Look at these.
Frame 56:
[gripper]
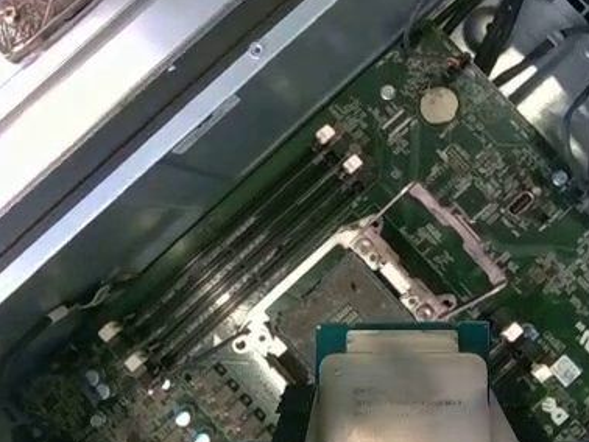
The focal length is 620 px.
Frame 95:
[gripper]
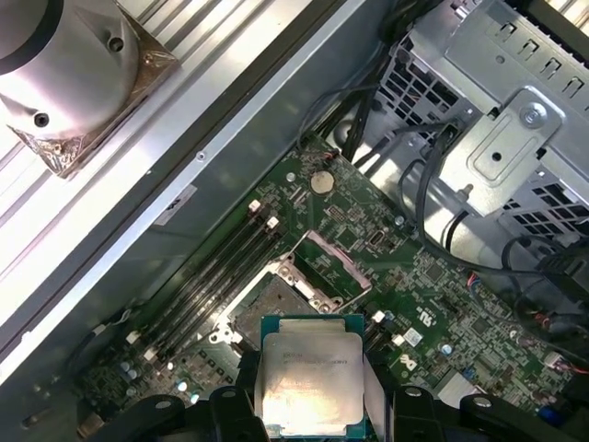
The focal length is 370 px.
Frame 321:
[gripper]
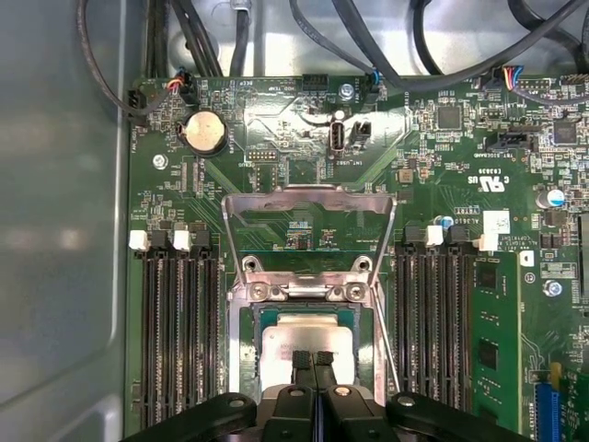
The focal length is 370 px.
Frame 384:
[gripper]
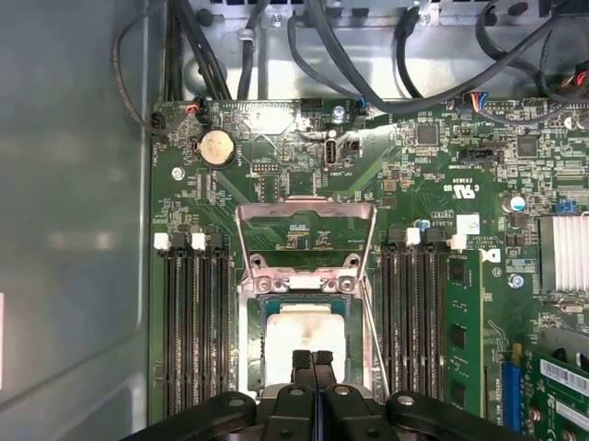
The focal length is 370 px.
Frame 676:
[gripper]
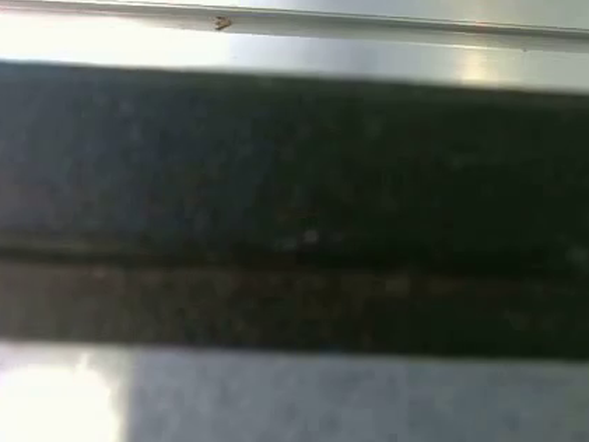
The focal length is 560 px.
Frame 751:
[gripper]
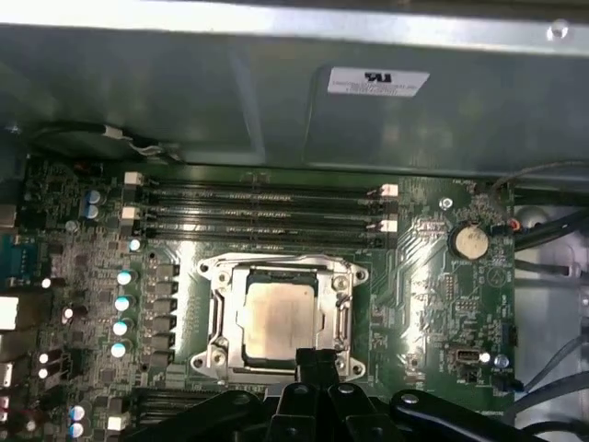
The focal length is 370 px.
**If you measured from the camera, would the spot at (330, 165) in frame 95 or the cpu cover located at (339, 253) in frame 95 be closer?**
cpu cover located at (339, 253) in frame 95

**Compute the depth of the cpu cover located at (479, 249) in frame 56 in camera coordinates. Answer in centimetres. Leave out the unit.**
31.4

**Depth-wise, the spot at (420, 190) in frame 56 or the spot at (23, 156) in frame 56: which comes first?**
spot at (420, 190) in frame 56

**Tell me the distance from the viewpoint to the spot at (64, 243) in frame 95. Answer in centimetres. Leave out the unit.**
34.5

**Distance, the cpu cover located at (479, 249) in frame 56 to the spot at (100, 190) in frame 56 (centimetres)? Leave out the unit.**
19.9

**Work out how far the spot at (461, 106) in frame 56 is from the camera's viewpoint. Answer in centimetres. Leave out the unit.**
31.5

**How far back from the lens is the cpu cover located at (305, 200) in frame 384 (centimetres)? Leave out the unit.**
20.4

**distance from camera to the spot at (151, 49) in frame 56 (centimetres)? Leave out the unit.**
36.5

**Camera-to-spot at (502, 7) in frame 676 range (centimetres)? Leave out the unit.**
20.7

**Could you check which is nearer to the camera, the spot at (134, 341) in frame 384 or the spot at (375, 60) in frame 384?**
spot at (134, 341) in frame 384

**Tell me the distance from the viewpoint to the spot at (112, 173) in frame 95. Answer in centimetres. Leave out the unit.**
34.9

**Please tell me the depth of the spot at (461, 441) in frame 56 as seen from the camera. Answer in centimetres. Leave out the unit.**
15.4

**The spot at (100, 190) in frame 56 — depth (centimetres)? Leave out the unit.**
18.6

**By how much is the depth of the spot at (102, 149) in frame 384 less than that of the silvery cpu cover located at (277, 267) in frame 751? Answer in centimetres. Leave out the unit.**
5.0

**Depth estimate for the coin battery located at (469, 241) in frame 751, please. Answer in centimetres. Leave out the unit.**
21.8

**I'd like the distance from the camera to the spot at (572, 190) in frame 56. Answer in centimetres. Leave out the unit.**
30.8

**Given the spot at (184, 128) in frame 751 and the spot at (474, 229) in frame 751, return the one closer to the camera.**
spot at (184, 128) in frame 751

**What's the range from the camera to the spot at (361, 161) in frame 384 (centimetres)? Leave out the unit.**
21.3

